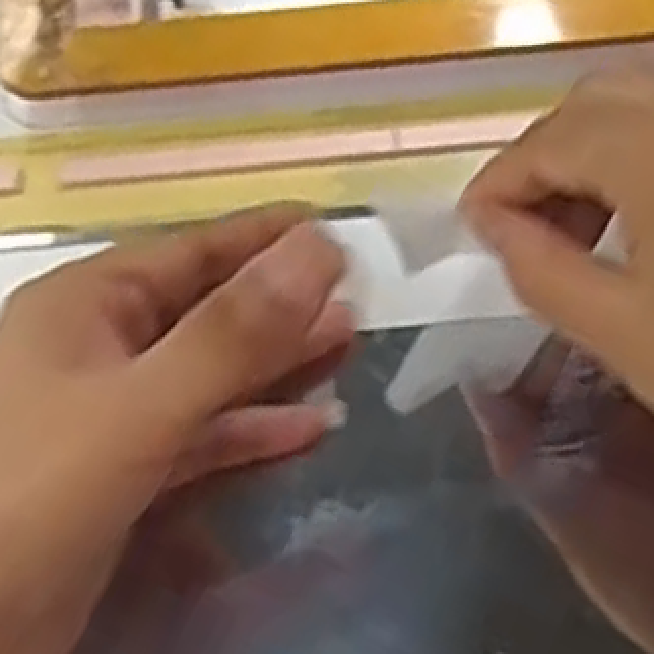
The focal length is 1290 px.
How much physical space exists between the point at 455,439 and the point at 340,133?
108 millimetres

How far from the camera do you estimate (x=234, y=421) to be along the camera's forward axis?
36.0cm

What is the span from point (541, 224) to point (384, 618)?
0.117 metres

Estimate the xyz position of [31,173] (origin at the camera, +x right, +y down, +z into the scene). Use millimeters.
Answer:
(-96, -50, 421)

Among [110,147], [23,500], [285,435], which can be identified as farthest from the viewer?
[110,147]

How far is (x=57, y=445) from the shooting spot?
28.3cm

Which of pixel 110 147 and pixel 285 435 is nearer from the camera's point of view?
pixel 285 435

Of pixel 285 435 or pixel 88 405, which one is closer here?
pixel 88 405

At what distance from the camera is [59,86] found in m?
0.414

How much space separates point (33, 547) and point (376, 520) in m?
0.111

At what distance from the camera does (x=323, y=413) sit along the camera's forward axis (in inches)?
14.65

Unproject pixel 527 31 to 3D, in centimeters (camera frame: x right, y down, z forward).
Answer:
(6.5, -9.6, 41.6)

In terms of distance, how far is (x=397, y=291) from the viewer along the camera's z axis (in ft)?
1.280

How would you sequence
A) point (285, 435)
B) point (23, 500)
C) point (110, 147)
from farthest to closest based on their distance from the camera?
point (110, 147)
point (285, 435)
point (23, 500)

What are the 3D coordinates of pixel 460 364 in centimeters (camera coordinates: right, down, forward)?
(4.4, 1.2, 43.2)

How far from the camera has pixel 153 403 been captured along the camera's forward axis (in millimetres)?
285

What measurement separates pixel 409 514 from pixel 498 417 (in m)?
0.073

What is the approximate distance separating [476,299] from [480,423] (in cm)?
5.8

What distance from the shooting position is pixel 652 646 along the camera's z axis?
40.5cm

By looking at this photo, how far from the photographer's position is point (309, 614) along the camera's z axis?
0.352 meters

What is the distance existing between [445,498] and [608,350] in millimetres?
90

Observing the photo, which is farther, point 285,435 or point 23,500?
point 285,435

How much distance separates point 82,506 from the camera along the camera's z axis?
0.284 m
